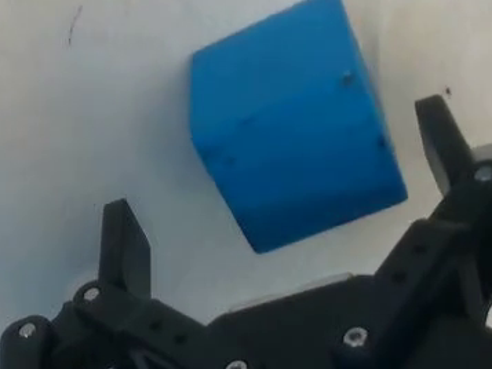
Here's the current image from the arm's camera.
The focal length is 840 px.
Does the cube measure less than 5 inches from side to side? Yes.
